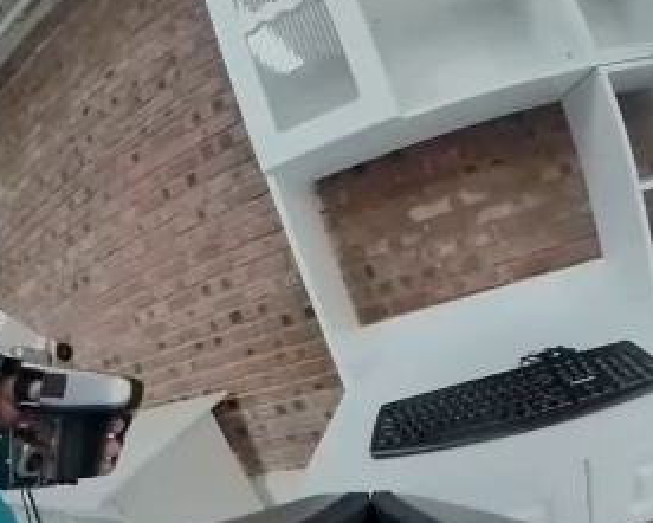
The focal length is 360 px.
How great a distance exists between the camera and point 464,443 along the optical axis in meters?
0.417

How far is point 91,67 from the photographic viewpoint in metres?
1.246

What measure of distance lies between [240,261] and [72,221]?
0.802 meters

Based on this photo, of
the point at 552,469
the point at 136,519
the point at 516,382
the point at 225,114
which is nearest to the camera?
the point at 552,469

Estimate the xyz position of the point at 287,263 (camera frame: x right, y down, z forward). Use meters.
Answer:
(-0.120, 0.006, 1.106)

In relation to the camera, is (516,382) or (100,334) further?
(100,334)

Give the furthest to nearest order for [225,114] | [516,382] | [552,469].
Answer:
[225,114], [516,382], [552,469]

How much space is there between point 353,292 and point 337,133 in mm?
500

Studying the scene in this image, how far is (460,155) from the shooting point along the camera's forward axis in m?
0.934

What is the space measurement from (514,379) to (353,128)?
53.8 centimetres

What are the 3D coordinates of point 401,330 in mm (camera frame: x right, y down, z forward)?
(198, 181, 926)

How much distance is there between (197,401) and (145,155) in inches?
34.71

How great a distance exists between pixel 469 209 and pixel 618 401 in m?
0.669

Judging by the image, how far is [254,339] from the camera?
46.11 inches

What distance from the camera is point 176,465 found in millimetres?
893

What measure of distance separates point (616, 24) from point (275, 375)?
1.447 m

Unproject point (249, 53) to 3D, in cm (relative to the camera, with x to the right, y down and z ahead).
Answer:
(-16.7, -44.1, 72.9)

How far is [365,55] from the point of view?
0.661m

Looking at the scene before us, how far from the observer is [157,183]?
1.204 meters

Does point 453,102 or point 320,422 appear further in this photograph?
point 320,422

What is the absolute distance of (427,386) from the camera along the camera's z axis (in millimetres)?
602

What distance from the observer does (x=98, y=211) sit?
1.296 m

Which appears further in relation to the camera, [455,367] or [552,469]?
[455,367]
